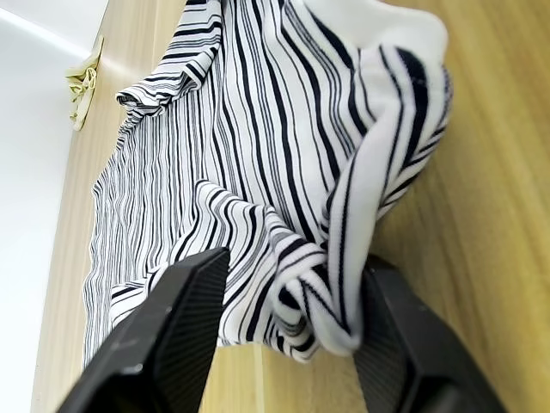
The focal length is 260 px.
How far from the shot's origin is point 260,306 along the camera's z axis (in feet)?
0.349

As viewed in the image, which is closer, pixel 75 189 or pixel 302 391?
pixel 302 391

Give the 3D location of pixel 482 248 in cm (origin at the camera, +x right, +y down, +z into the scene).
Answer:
(6.2, 0.7, 8.0)

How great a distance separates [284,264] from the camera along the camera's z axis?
0.078 m

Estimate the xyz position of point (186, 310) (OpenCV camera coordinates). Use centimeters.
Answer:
(-2.4, 2.2, 6.5)

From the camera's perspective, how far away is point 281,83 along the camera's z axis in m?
0.137

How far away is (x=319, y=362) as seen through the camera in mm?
111

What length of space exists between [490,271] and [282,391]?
10.0cm

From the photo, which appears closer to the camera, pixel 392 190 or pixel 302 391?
pixel 392 190

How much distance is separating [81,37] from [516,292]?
3.902 ft

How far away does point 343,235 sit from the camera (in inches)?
2.71

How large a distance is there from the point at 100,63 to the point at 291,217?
78.7cm

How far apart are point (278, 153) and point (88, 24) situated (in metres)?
1.069

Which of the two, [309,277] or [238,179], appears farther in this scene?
[238,179]

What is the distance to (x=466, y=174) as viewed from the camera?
0.085 m

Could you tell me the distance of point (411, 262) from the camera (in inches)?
3.61

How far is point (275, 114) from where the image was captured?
132 mm

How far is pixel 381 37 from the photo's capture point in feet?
0.302

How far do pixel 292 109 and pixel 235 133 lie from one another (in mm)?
44

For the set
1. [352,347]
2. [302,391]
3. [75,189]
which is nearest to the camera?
[352,347]

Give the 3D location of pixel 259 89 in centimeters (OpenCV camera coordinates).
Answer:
(-1.2, -7.6, 14.7)

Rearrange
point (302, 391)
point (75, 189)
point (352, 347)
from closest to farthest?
point (352, 347), point (302, 391), point (75, 189)
